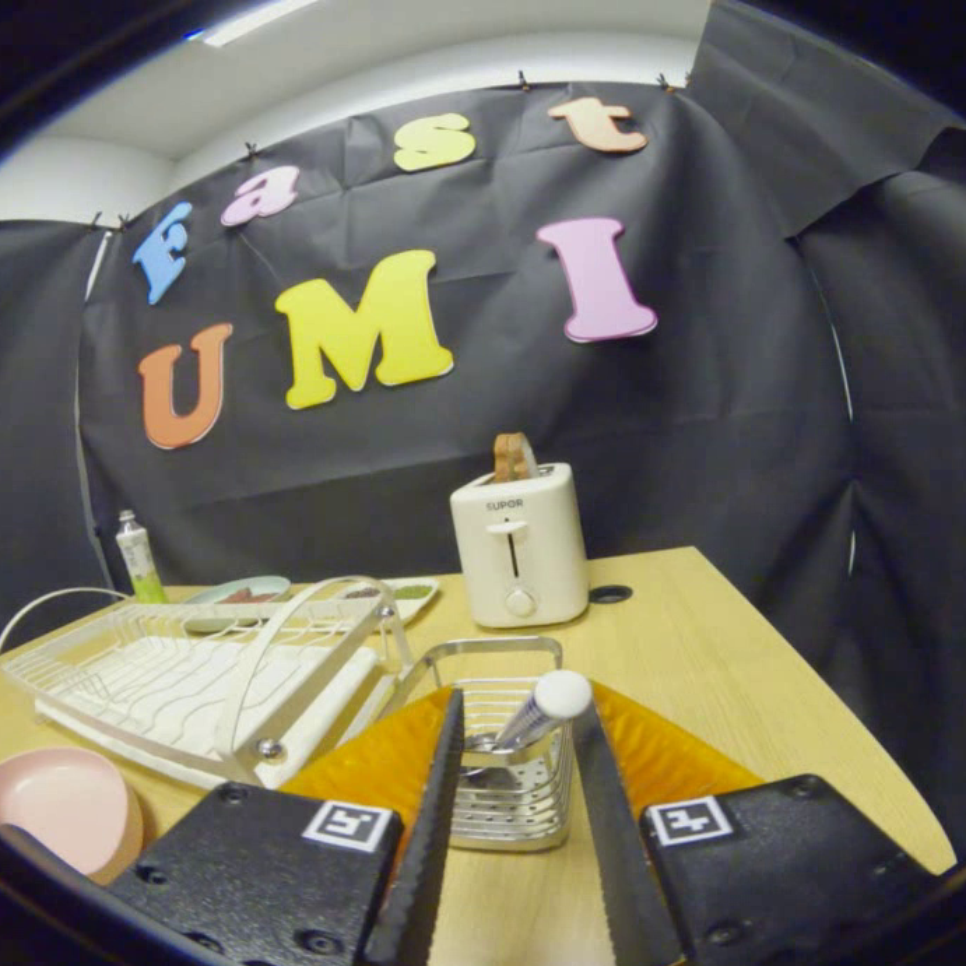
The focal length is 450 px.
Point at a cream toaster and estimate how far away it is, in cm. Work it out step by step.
Position in the image: (519, 545)
Opposite edges: (458, 553), (581, 532)
Size in pixels = sqrt((581 - 458)**2 + (553 - 532)**2) = 125 px
Physical size ~ 12.1 cm
Distance = focal length * physical size / size in pixels = 450 * 12.1 / 125 = 43.6 cm
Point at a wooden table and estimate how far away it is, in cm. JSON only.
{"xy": [716, 671], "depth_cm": 29.4}
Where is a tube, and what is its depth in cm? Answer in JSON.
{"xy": [139, 555], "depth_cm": 55.6}
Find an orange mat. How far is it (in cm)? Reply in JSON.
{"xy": [664, 762], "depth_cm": 8.9}
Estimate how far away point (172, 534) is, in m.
0.822
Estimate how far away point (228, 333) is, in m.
0.735
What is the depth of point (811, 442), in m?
0.681
